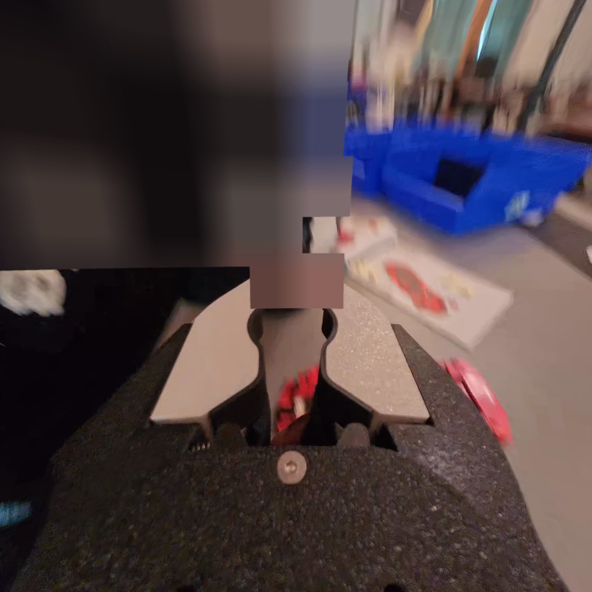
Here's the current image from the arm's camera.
Q1. When you look at this photo, can you tell me which of the two, the spot at pixel x=534, y=271 or the spot at pixel x=222, y=563, is positioned farther away from the camera that took it?
A1. the spot at pixel x=534, y=271

Q2. dist the spot at pixel x=42, y=561 to the spot at pixel x=108, y=285 (centimetres)?
A2. 28.0 centimeters

Q3. What's the distance to the spot at pixel x=42, y=561 from the camera position (centimetres)?
A3. 4.1 centimeters

Q4. Find the distance between the spot at pixel x=104, y=413 and the camera. Answer in centimetres.
A4. 6.4 centimeters

Q5. need distance the spot at pixel x=550, y=67 to the spot at pixel x=574, y=110
Answer in centimetres.
A5. 175.1 centimeters

Q6. Find the distance between the spot at pixel x=550, y=67 and the camera. Answer in centimetres.
A6. 59.9 centimeters

Q7. I'd like the distance from the camera to the spot at pixel x=108, y=285. Answer in centimetres.
A7. 26.6 centimeters

Q8. i need the depth for the spot at pixel x=574, y=110
Answer in centimetres.
A8. 164.5 centimeters

